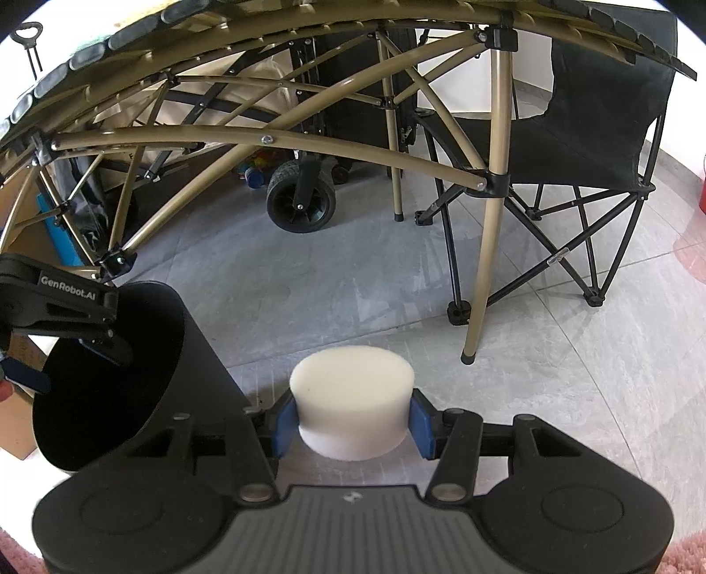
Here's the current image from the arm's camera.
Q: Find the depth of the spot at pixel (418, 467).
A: The camera is 0.413 m from the spot at pixel (418, 467).
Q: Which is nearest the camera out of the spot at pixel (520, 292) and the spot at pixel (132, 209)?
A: That's the spot at pixel (520, 292).
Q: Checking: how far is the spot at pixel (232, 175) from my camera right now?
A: That's 1.160 m.
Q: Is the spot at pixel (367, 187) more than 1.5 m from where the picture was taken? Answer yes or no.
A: No
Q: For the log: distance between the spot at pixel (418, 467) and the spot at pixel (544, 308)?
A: roughly 0.390 m
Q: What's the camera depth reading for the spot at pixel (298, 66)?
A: Somewhere near 0.516 m.
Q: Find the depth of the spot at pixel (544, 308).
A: Roughly 0.564 m.
